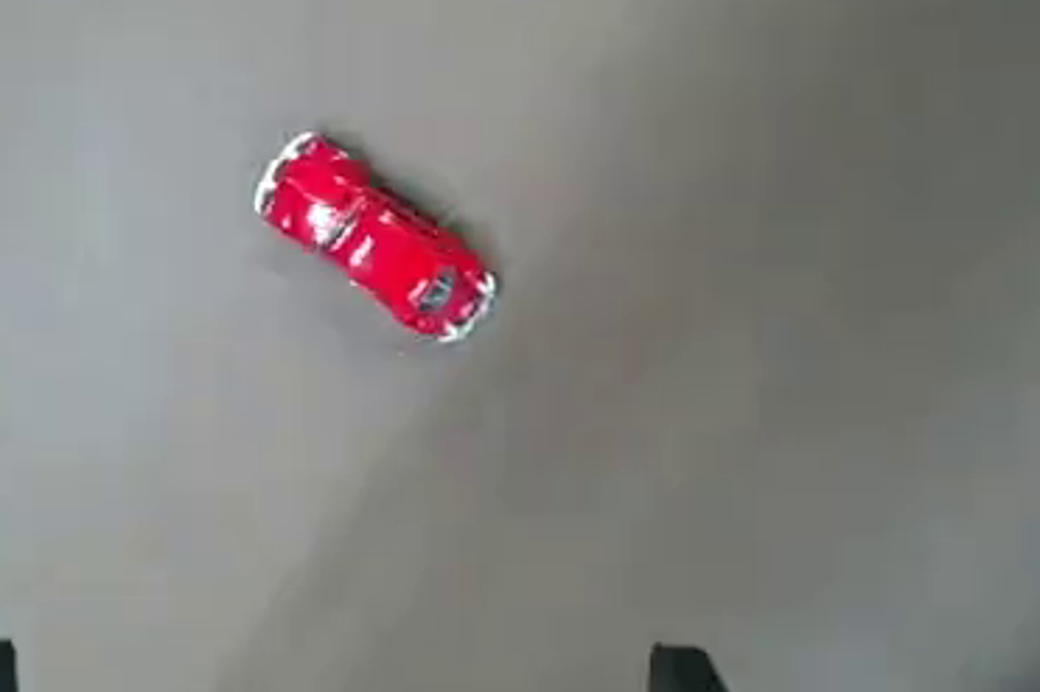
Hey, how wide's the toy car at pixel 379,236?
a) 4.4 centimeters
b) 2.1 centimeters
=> a
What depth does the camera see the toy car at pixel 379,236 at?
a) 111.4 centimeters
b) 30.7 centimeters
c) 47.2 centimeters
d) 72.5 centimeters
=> c
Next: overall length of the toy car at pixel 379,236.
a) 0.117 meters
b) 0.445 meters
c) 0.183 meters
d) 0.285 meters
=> a
